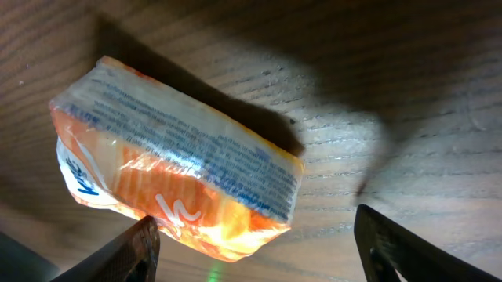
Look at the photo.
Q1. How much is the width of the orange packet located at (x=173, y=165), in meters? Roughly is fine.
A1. Approx. 0.04 meters

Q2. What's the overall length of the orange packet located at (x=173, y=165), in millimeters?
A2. Approx. 76 millimeters

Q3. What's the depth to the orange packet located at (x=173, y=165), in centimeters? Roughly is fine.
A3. Approx. 7 centimeters

